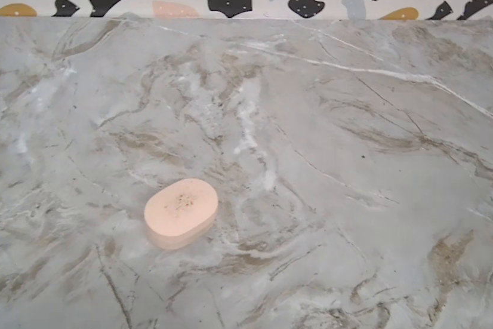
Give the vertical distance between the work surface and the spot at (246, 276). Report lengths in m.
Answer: ~0.000 metres
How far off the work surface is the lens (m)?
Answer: ~0.267 metres
